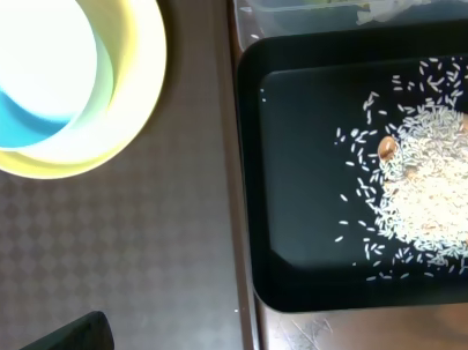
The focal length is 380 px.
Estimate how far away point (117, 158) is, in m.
0.299
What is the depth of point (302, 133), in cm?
28.9
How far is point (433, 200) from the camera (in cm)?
28.2
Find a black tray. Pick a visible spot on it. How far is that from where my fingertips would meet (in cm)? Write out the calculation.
Where the fingertips would meet: at (288, 343), depth: about 9.5 cm
Black tray: at (311, 74), depth: about 28.7 cm
Ahead = object depth - fingertip depth = 28.7 - 9.5 = 19.2 cm
Right of the fingertips: about 1.7 cm
Down from the fingertips: about -13.6 cm
Total distance = sqrt(ahead^2 + right^2 + down^2) = sqrt(19.2^2 + 1.7^2 + (-13.6)^2) = 23.6 cm
